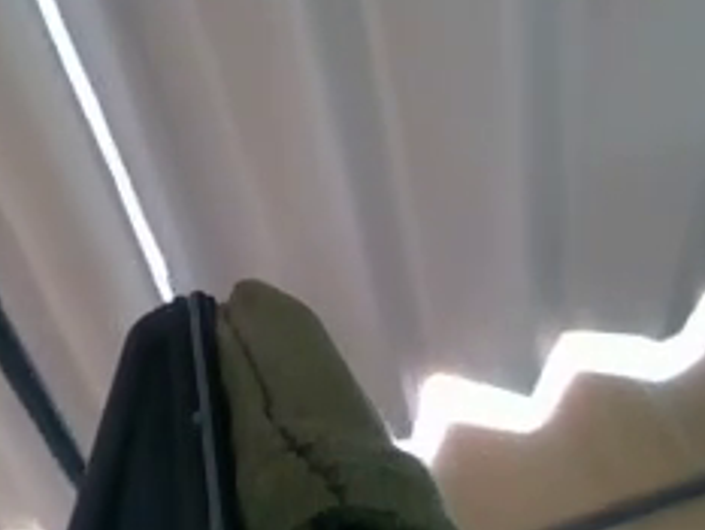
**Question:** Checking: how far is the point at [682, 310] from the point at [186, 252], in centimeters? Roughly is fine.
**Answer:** around 67 cm

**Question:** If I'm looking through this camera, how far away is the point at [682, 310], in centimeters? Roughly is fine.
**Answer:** around 132 cm

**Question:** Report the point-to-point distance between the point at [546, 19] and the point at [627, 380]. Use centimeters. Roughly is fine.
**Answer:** around 57 cm

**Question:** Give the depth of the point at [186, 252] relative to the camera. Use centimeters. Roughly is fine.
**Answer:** around 98 cm

